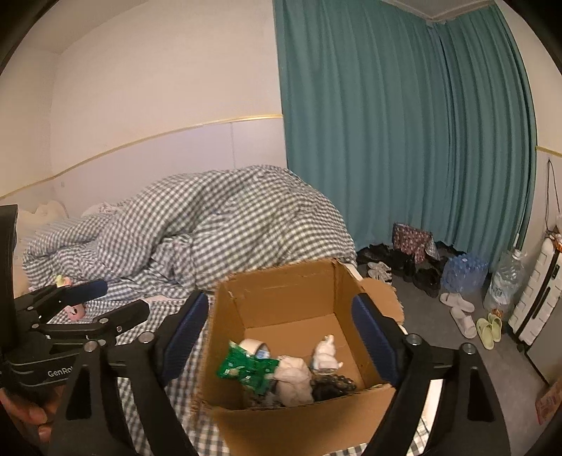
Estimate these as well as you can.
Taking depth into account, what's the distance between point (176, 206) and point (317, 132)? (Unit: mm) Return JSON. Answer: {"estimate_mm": 1138}
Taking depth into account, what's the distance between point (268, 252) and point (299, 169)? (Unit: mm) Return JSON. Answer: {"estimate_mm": 1001}
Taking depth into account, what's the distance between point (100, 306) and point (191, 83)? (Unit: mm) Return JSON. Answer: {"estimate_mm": 1341}
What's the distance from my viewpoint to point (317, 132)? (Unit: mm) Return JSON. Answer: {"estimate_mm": 1337}
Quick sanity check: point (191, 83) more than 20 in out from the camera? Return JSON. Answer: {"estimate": true}
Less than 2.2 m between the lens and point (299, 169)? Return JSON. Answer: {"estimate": true}
